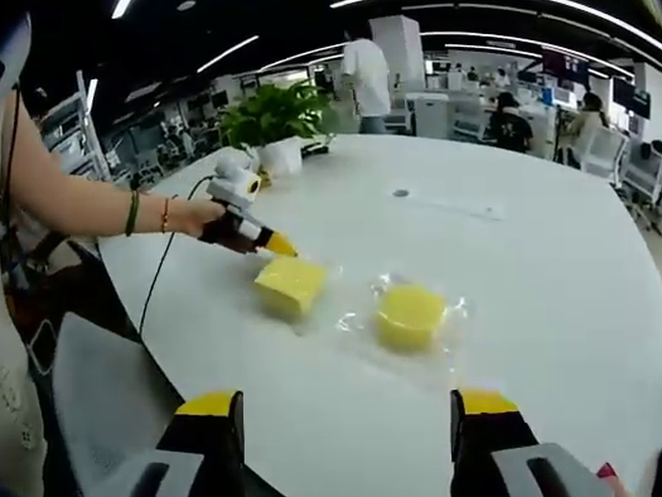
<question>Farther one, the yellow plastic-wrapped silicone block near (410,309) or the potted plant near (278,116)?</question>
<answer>potted plant</answer>
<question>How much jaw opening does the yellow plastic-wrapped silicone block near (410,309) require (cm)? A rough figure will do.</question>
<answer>8</answer>
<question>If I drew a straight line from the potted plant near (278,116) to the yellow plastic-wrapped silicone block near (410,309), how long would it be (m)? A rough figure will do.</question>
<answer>0.72</answer>
